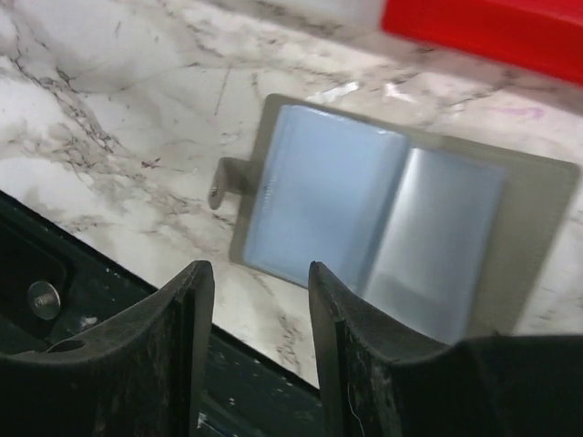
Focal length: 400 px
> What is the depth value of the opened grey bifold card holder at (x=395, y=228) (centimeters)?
22 cm
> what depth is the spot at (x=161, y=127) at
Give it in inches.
10 in
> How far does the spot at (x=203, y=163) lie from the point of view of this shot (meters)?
0.24 m
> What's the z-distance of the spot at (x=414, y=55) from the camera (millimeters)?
207 mm
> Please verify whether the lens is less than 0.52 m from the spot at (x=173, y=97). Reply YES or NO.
YES
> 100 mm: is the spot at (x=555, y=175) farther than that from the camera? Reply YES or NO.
YES
